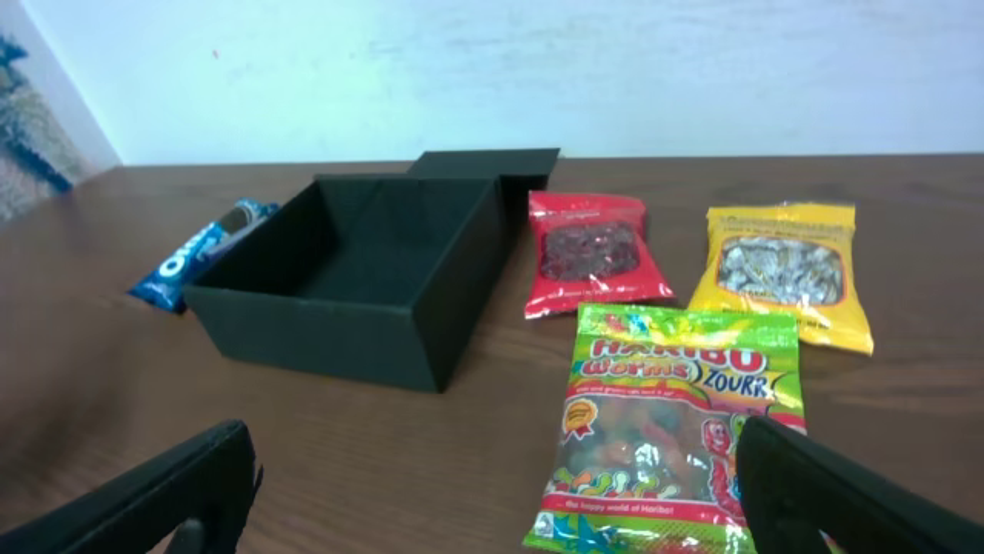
Prompt: In which direction and by how much should the end effector translate sideways to align with the Haribo bag at (677, 423)?
[1] 105 millimetres to the left
[2] 105 millimetres to the right
Response: 2

Prompt: What's the approach distance from the fingertips to the Haribo bag at (677, 423)?
[1] 44 millimetres
[2] 147 millimetres
[3] 24 millimetres
[4] 80 millimetres
Response: 2

